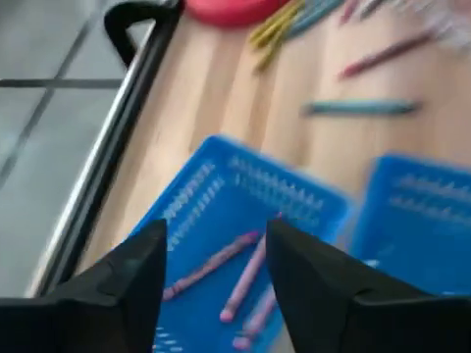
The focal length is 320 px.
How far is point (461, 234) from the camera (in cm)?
21.3
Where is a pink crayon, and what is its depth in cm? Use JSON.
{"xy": [247, 239], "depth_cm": 25.1}
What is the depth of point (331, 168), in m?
0.26
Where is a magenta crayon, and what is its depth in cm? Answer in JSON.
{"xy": [256, 323], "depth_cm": 21.9}
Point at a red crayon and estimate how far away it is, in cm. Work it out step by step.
Pixel: (399, 48)
Edges: (338, 76), (432, 33)
Size in the image = sqrt((432 - 338)**2 + (76 - 33)**2) = 103 px
Physical size ~ 9.3 cm
Depth = focal length * physical size / size in the image = 320 * 9.3 / 103 = 28.9 cm
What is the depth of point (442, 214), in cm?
21.6
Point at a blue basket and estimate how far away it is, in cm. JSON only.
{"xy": [232, 187], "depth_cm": 27.6}
